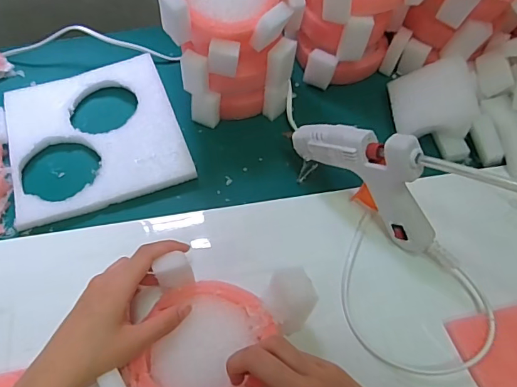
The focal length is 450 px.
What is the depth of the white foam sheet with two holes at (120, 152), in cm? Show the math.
Endpoints: (9, 164), (175, 117)
True span ≈ 18.3 cm
Span in the image = √((175 - 9)² + (164 - 117)²) = 173 px
Depth = focal length · true span / span in the image = 450 · 18.3 / 173 = 47.6 cm
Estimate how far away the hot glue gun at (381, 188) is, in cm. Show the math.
Endpoints: (301, 126), (432, 243)
True span ≈ 14.7 cm
Span in the image = √((432 - 301)² + (243 - 126)²) = 176 px
Depth = focal length · true span / span in the image = 450 · 14.7 / 176 = 37.6 cm
